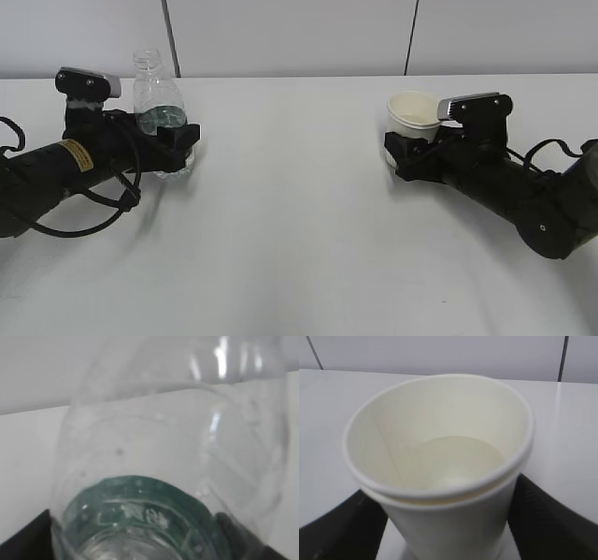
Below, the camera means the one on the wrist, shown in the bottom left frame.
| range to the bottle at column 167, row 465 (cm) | 26.3 |
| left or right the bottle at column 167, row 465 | right |
